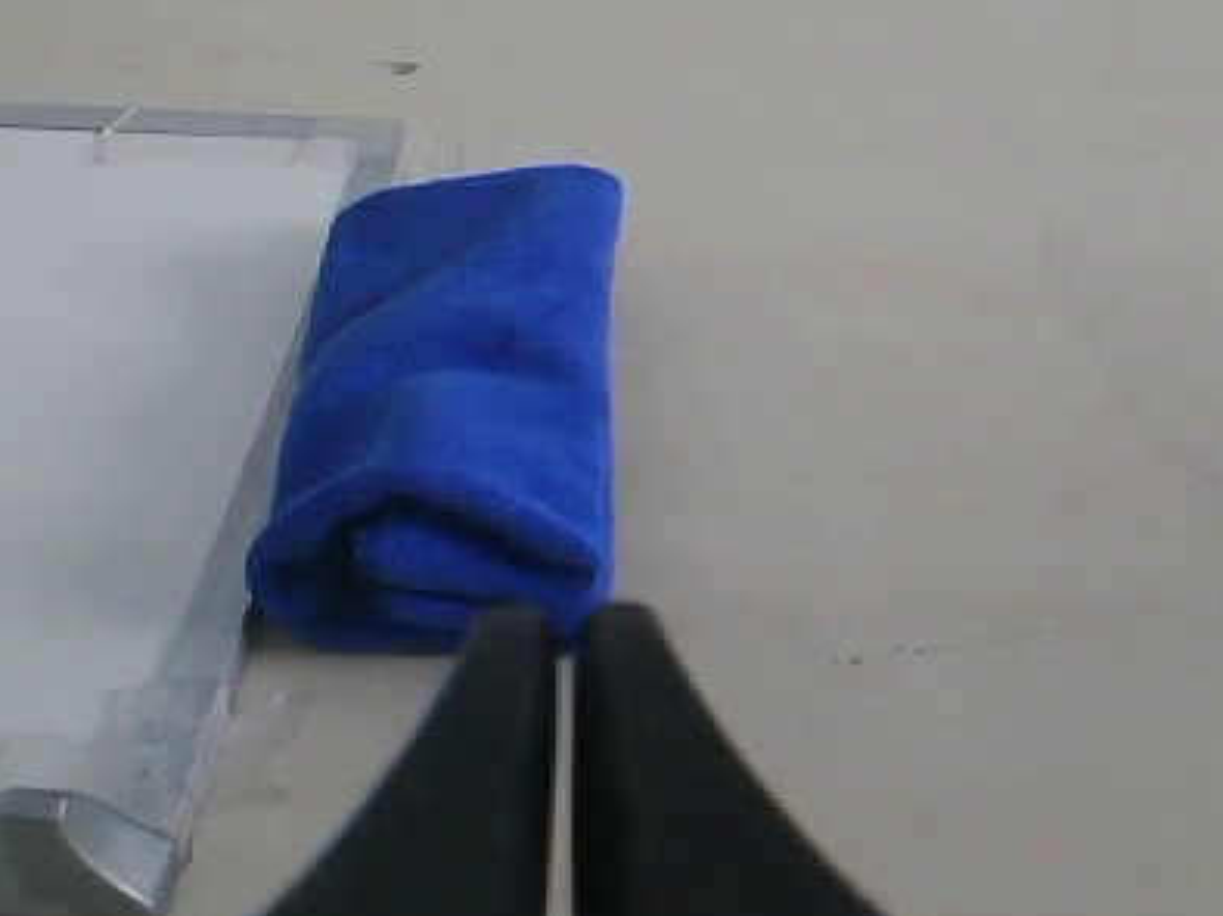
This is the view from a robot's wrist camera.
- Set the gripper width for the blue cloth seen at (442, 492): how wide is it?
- From the image, the width of the blue cloth seen at (442, 492) is estimated at 3.1 inches.
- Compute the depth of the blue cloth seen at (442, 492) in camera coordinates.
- The camera sees the blue cloth seen at (442, 492) at a depth of 13.0 inches.
